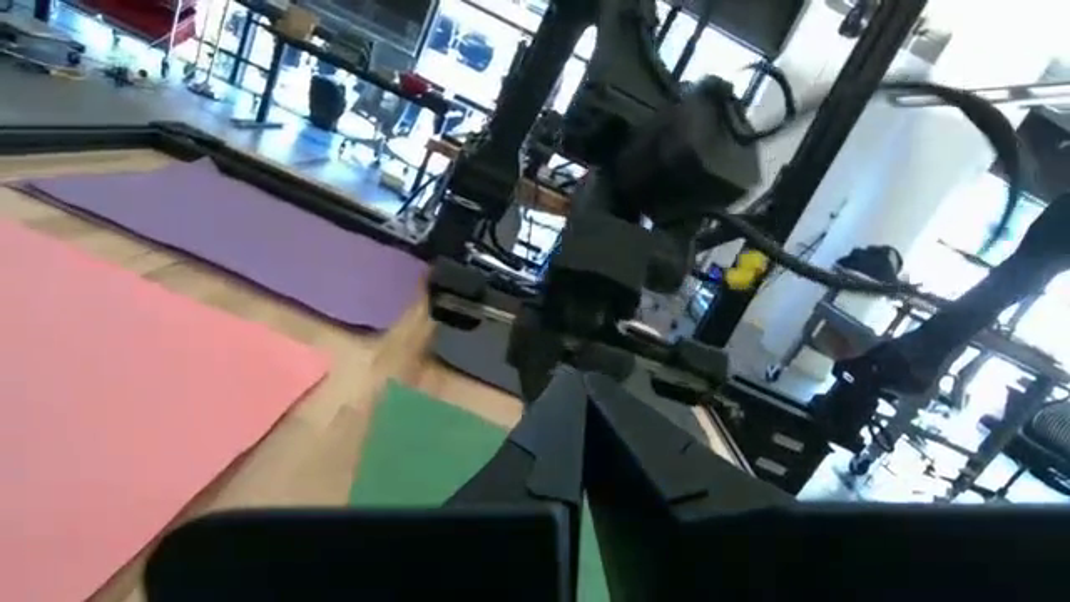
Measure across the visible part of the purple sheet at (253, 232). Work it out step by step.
True size ≈ 30.9 cm
Endpoints: (112, 173), (414, 299)
Apparent size = √((414 − 112)² + (299 − 173)²) = 327 px
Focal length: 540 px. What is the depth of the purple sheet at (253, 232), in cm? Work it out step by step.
Distance from the camera = focal length × true size ÷ apparent size = 540 × 30.9 ÷ 327 = 51.0 cm
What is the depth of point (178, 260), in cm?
42.7
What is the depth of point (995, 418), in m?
2.616
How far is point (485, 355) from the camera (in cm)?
52.4
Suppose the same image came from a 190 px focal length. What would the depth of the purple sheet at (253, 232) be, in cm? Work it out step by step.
Distance from the camera = focal length × true size ÷ apparent size = 190 × 30.9 ÷ 327 = 18.0 cm
